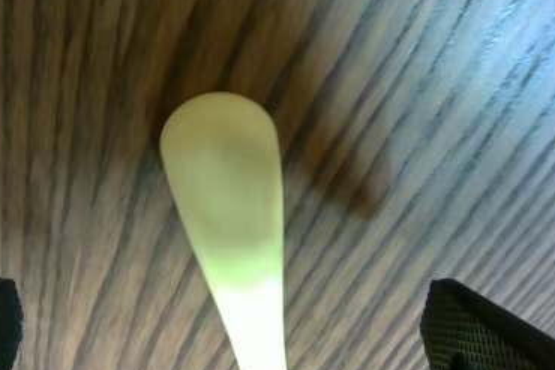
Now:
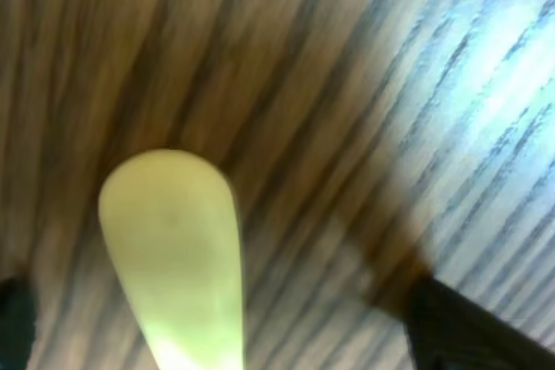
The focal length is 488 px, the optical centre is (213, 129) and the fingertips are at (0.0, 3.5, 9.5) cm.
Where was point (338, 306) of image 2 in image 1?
[364, 232]
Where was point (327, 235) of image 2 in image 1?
[356, 166]
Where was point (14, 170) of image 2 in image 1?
[83, 116]
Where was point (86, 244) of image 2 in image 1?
[144, 181]
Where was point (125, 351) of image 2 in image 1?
[177, 278]
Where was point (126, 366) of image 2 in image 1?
[178, 291]
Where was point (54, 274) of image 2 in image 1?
[116, 210]
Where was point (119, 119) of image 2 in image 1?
[175, 67]
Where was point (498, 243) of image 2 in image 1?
[508, 169]
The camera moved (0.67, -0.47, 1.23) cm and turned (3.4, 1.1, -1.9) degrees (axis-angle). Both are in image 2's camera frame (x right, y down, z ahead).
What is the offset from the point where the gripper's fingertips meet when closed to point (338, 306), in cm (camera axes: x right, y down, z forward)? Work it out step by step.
Same point in image 1: (364, 232)
Lens distortion: small
With the camera's turn undone = (364, 232) rotated by (-3.4, -1.1, 1.9) degrees = (352, 267)
Disparity in y = 267 − 306 = -39 px
Pixels from centre = 267 − 129 = 138 px
Depth = (focal length × move down − pixels from centre × move ahead) / disparity = (488 × (-0.47) − 138 × 1.23) / (-39) = (-229.36 − 169.74) / (-39) = -399.1 / (-39) = 10.2 cm
Right of the camera = (x − centre x) × depth / focal length = (338 − 213) × 10.2 / 488 = 2.6 cm
Down from the camera = (y − centre y) × depth / focal length = (306 − 129) × 10.2 / 488 = 3.7 cm
From the fingertips = (right, down, depth) − fingertips = (2.6, 3.7, 10.2) − (0.0, 3.5, 9.5) = (2.6, 0.2, 0.7) cm
Would the fingertips close on that exact spot? maybe
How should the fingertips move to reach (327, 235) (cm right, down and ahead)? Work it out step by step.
Same point in image 1: (356, 166)
Lens distortion: small
With the camera's turn undone = (356, 166) rotated by (-3.4, -1.1, 1.9) degrees = (345, 200)
Disparity in y = 200 − 235 = -35 px
Pixels from centre = 200 − 129 = 71 px
Depth = (focal length × move down − pixels from centre × move ahead) / disparity = (488 × (-0.47) − 71 × 1.23) / (-35) = (-229.36 − 87.33) / (-35) = -316.69 / (-35) = 9.0 cm
Right of the camera = (x − centre x) × depth / focal length = (327 − 213) × 9.0 / 488 = 2.1 cm
Down from the camera = (y − centre y) × depth / focal length = (235 − 129) × 9.0 / 488 = 2.0 cm
From the fingertips = (right, down, depth) − fingertips = (2.1, 2.0, 9.0) − (0.0, 3.5, 9.5) = (2.1, -1.5, -0.5) cm
Would the fingertips close on that exact spot? maybe
